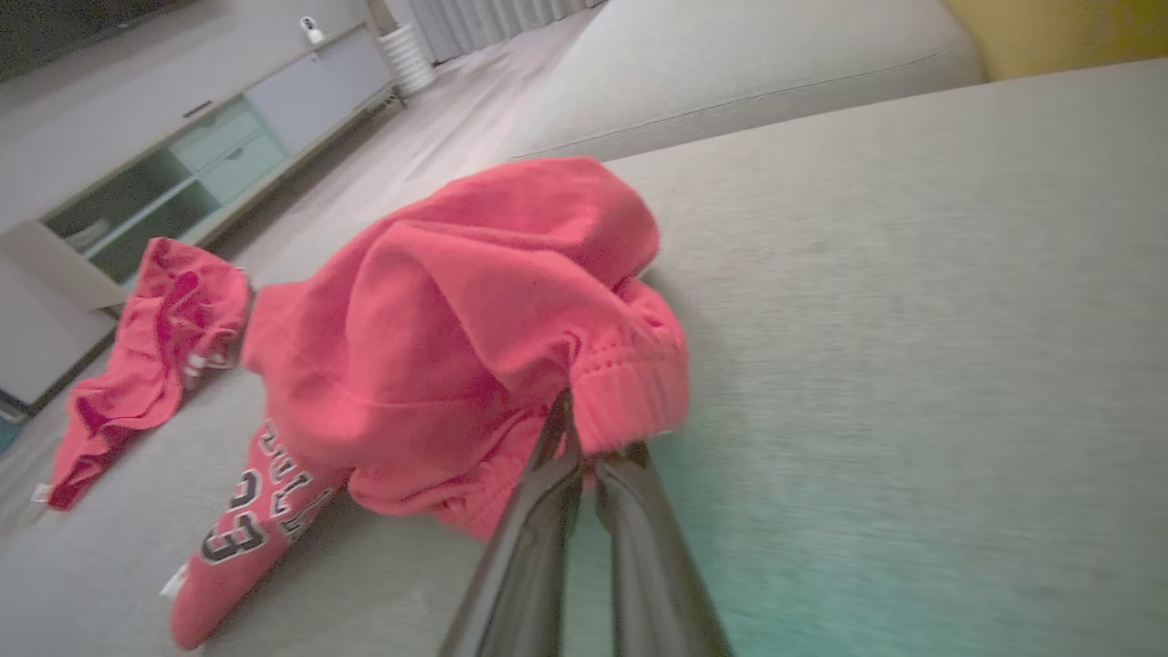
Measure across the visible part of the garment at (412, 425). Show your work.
Actual size ≈ 10.4 cm
Opposite edges: (328, 262), (466, 531)
Size in pixels = √((466 - 328)² + (531 - 262)²) = 302 px
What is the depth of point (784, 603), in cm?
12.6
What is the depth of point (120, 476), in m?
0.313
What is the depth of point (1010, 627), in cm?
10.5
